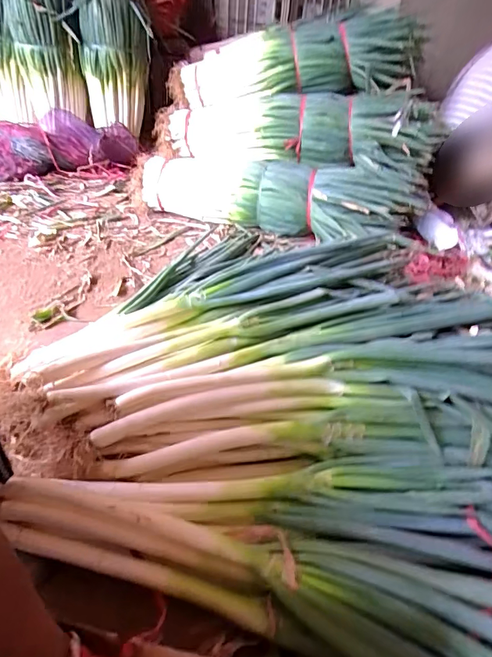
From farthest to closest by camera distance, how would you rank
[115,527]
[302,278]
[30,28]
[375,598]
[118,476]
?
[30,28]
[302,278]
[118,476]
[115,527]
[375,598]

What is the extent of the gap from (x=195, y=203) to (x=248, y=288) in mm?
756

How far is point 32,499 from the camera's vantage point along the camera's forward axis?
47.4cm

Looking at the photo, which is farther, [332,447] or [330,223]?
[330,223]

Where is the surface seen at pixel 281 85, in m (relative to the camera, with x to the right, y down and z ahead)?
(0.128, -0.871, 1.462)

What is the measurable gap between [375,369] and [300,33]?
1.325m

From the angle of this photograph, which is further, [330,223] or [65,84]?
[65,84]

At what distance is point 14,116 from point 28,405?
241.8 centimetres

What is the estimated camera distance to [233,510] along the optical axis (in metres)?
0.515

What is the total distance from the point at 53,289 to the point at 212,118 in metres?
0.778

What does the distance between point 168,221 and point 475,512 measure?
3.968 ft

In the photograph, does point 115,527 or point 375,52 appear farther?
point 375,52

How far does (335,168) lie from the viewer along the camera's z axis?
49.31 inches

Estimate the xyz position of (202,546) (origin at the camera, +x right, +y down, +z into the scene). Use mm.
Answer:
(-49, 243, 455)

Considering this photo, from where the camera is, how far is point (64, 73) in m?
2.137

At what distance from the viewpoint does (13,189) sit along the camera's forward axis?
158.2cm

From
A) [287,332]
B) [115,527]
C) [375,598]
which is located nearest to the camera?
[375,598]

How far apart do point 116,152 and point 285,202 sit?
41.87 inches

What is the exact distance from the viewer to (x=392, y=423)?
0.582 m

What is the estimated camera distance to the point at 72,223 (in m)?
1.352

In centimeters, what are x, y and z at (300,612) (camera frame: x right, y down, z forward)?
(5.6, 29.2, 41.9)

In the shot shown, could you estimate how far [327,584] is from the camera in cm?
43.6

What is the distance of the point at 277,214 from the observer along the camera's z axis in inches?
50.69
